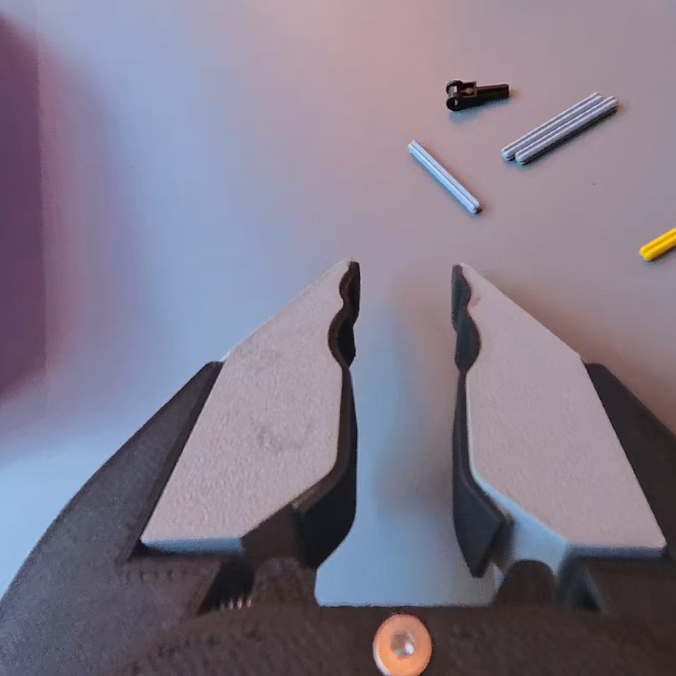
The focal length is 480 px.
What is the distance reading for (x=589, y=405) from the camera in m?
0.079

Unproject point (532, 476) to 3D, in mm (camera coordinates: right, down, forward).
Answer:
(30, 21, 70)

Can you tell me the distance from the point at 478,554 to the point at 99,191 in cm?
23.0

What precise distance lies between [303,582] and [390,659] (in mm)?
13

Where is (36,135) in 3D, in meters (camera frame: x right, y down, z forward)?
(-0.149, -0.104, 0.265)

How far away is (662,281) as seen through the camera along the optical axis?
13.3 centimetres

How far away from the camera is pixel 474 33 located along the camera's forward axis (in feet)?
0.602

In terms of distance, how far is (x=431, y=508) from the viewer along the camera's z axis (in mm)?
144

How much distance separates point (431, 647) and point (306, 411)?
4.3 centimetres

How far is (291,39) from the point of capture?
0.722ft

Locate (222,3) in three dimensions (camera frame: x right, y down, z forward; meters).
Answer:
(-0.055, -0.168, 0.244)

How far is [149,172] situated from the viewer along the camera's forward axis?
0.228m

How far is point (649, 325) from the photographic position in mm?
132

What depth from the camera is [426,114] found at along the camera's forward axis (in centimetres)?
18.2

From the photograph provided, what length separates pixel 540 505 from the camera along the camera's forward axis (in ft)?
0.215
